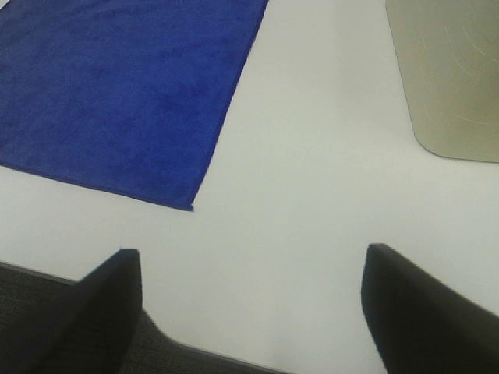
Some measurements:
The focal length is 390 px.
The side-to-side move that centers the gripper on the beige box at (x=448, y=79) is 18 cm right.
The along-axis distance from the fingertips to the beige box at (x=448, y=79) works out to 26 cm.
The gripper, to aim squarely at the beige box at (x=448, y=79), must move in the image up.
